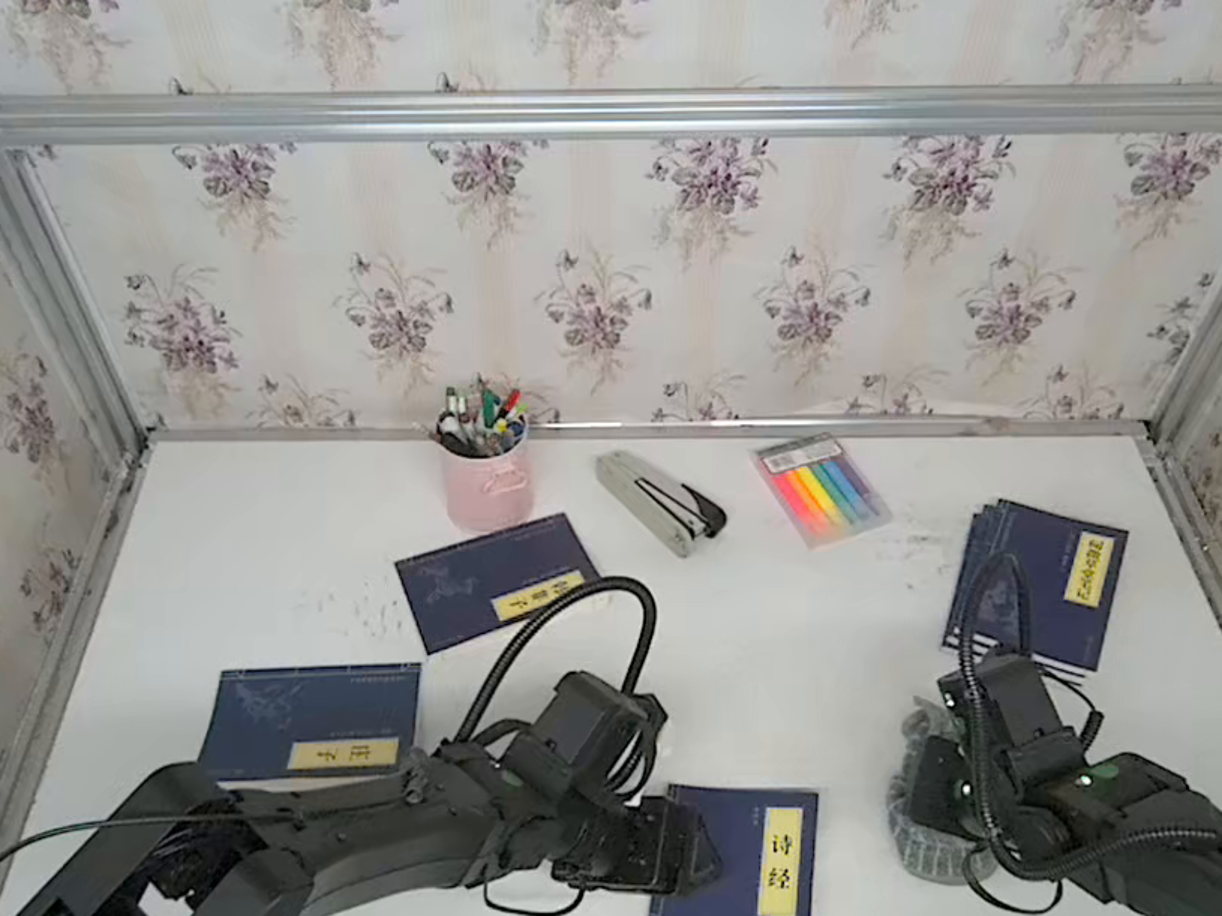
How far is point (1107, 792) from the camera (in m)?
0.632
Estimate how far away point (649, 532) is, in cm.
115.1
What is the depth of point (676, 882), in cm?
77.9
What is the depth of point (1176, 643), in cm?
106.8
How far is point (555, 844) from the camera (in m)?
0.705
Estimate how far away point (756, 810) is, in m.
0.926
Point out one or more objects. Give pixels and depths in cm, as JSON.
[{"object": "pink pen cup", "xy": [488, 498], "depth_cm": 108.1}, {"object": "grey black stapler", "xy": [678, 525], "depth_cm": 111.9}, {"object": "blue book", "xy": [279, 724], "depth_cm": 98.4}, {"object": "blue book", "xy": [465, 591], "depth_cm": 108.6}]
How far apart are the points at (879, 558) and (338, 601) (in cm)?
55.2
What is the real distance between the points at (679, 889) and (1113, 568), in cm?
57.9
